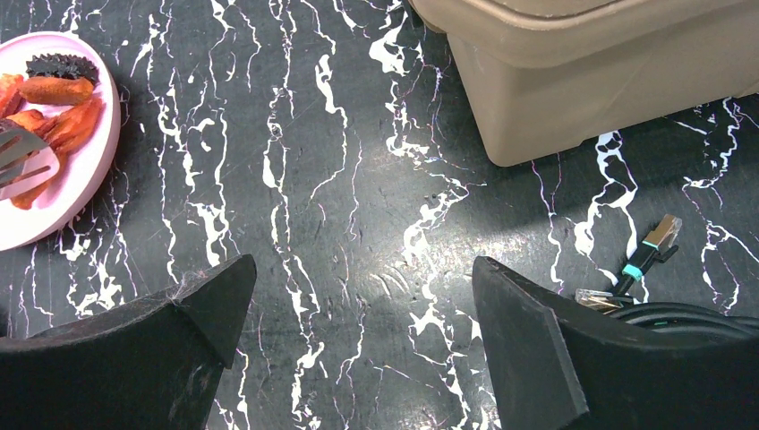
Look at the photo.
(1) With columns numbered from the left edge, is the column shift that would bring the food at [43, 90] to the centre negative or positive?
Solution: positive
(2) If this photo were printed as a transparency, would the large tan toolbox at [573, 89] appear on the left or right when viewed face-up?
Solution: right
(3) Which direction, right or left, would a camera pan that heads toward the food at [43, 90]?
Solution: left
